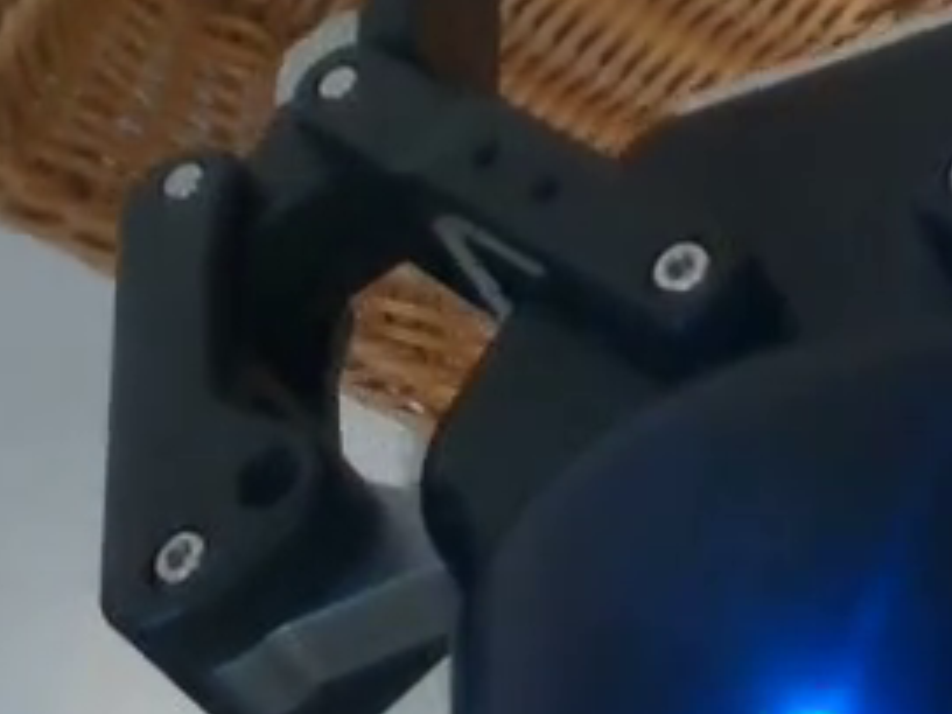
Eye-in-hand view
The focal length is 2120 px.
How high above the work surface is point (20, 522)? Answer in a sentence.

It's 0.0cm up.

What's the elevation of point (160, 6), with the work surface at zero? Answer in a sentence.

It's 2.3cm up.

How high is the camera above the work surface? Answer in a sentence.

The camera is at 34.7cm.

